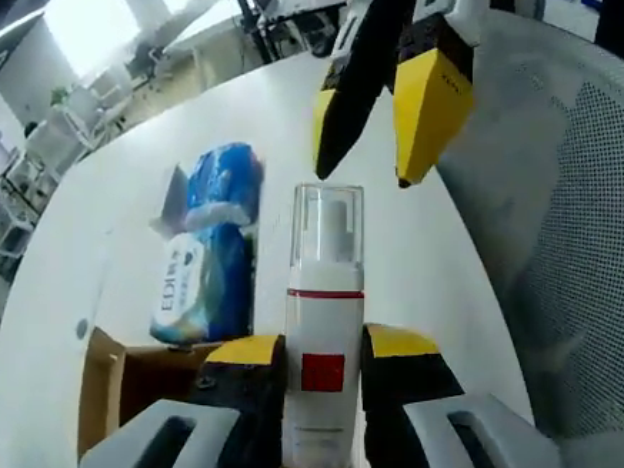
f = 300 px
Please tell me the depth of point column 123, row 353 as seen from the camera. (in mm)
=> 238 mm.
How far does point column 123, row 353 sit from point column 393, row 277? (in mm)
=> 283 mm.
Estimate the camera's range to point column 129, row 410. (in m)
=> 0.21 m.
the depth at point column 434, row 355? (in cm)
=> 8 cm.
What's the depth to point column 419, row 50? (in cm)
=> 9 cm.
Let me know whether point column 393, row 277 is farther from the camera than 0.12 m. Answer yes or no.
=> Yes.
